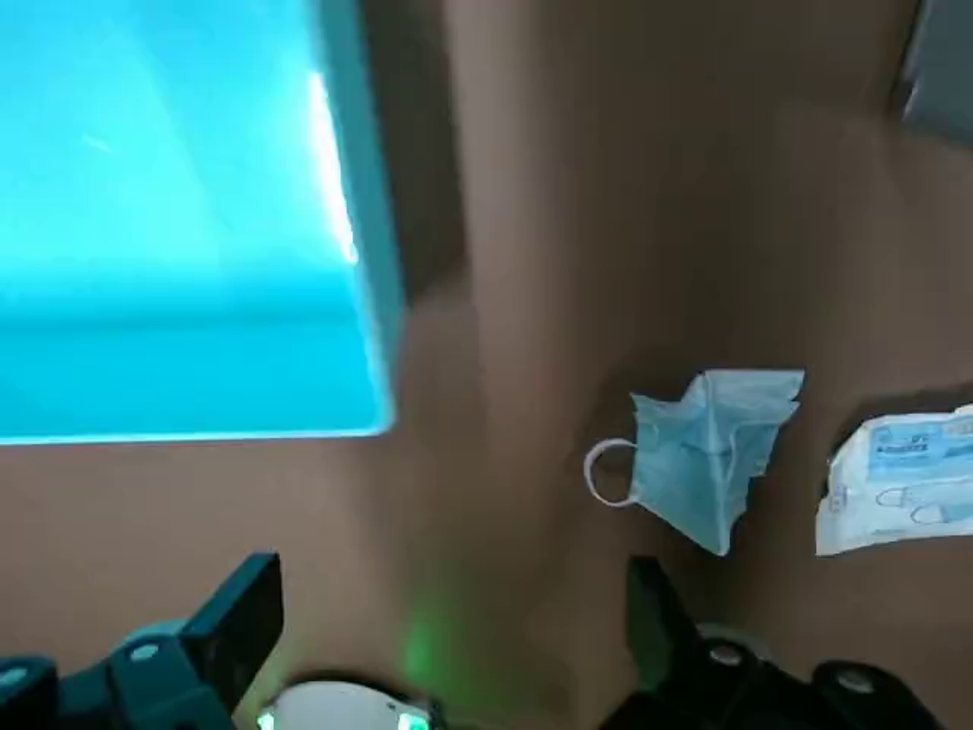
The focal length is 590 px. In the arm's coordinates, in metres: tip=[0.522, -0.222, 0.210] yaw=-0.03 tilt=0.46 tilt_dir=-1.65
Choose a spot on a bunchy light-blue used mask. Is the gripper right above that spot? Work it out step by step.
Bunchy light-blue used mask: pixel (701, 447)
Spot straight below the gripper: (486, 257)
Gap right in the picture ≈ 0.133 m
Gap up in the picture ≈ -0.115 m
Picture right, in the arm's axes = (cos(yaw), sin(yaw)) = (cos(-0.03), sin(-0.03)) = (1.000, -0.030)
Picture up, in the arm's axes = (-sin(yaw), cos(yaw)) = (0.030, 1.000)
Move = gap right × picture right + gap up × picture up = 0.133 × (1.000, -0.030) + (-0.115) × (0.030, 1.000) = (0.130, -0.119) m
Target = tip + move = (0.522, -0.222) + (0.130, -0.119) = (0.652, -0.341) m
Length of the move = √(0.130² + (-0.119)²) = 0.176 m
Lined up (within 0.02 m)? 0.176 ≥ 0.02, so no
